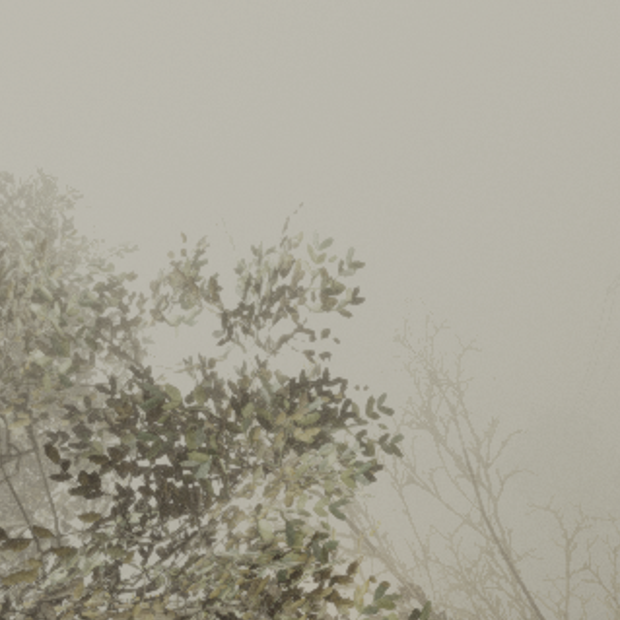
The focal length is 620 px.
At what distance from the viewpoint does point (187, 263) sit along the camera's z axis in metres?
5.59

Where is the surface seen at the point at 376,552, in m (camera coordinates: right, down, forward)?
(1.10, 4.26, 11.05)

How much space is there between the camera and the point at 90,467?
9330 millimetres

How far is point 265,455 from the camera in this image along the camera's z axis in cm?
453

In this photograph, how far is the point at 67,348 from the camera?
14.4 feet

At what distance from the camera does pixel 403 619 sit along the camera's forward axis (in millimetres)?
11713

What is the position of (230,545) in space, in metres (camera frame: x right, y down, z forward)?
(-0.68, 1.94, 5.12)

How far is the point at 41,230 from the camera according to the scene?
830 cm

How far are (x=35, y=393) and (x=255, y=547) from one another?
95.7 inches

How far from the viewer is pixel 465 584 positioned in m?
11.5

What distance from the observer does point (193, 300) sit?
516 cm
